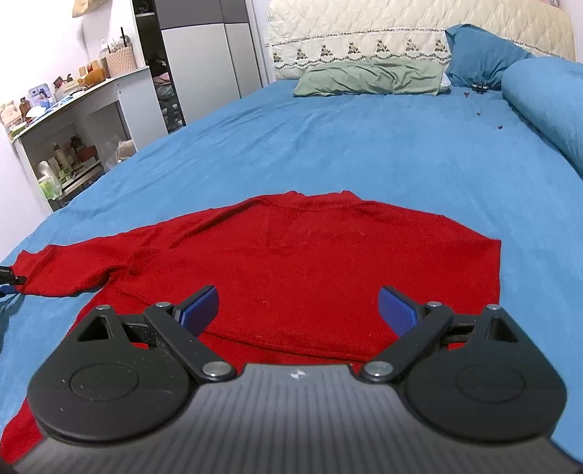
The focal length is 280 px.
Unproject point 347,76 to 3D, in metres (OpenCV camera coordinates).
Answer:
(0.217, -0.634, 0.944)

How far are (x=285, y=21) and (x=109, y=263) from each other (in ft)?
5.24

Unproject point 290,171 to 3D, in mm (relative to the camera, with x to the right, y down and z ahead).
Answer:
(-2, -117, 479)

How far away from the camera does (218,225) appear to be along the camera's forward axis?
372 mm

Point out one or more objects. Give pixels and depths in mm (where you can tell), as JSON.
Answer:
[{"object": "blue bed sheet", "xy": [367, 144], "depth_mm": 527}, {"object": "green pillow", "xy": [370, 77], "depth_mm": 903}, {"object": "blue pillow", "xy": [481, 55], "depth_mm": 795}, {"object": "cream headboard", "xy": [403, 37], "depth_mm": 1031}, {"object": "red knitted sweater", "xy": [311, 262], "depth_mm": 280}, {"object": "blue bolster", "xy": [551, 103]}]

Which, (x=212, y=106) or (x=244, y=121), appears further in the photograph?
(x=212, y=106)

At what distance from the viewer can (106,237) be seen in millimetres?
395

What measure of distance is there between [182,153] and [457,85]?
117.5 centimetres

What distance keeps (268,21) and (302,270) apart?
170.4 centimetres

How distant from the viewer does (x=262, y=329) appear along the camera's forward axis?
219 millimetres

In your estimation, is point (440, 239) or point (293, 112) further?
point (293, 112)

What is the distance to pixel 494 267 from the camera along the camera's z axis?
0.707 ft

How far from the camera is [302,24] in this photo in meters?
1.22

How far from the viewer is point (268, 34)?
4.402ft

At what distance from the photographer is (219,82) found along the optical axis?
138.5cm

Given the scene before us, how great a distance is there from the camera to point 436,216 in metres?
0.30

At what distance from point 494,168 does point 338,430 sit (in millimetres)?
497
